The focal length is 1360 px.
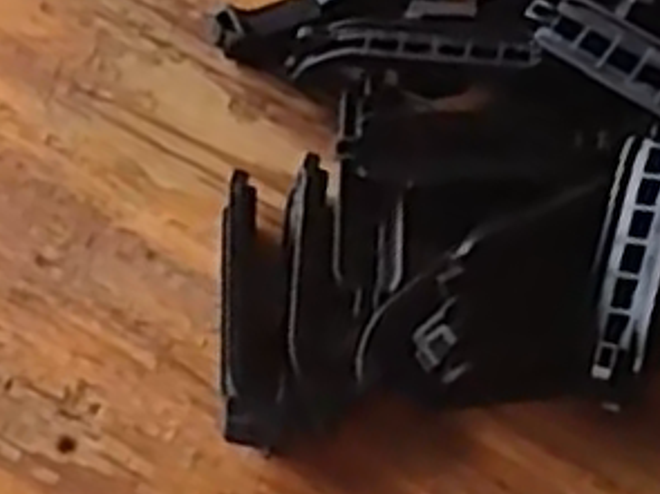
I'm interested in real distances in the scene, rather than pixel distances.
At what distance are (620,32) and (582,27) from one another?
0.034ft

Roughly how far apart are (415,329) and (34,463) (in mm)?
102

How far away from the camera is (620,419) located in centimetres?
34.8

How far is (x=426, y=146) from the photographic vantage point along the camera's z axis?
0.366 m

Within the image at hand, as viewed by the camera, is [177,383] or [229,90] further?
[229,90]

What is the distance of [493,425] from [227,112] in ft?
0.383

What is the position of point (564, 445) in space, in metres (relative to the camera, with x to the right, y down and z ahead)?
(0.060, 0.051, 0.350)

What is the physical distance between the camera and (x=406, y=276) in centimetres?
35.3

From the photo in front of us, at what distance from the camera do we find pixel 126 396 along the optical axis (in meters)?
0.353

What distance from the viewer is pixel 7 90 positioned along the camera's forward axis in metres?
0.389

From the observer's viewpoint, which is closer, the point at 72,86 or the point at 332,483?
the point at 332,483

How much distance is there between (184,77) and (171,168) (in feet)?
0.097

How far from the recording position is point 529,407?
13.91 inches

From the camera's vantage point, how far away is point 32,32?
0.396m

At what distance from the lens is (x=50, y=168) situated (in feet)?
1.246

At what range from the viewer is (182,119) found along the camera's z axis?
388mm

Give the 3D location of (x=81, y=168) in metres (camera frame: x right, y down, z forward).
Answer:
(-0.069, -0.022, 0.380)

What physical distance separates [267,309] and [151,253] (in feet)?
0.136

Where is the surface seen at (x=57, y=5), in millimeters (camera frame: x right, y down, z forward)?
(-80, -71, 399)

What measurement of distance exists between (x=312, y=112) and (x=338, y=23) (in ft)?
0.088
